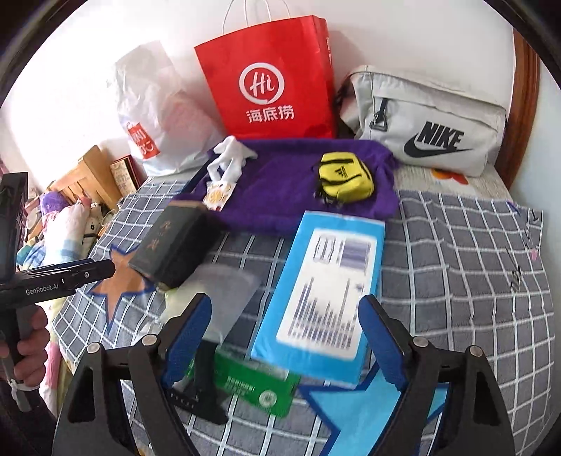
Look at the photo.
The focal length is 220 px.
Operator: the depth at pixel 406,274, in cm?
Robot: 22.2 cm
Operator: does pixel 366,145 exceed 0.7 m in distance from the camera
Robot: no
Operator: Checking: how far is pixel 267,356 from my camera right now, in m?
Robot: 0.151 m
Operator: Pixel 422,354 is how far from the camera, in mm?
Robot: 60 mm
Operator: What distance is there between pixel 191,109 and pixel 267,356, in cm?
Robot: 46.5 cm
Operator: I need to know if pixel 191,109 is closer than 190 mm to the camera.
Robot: no
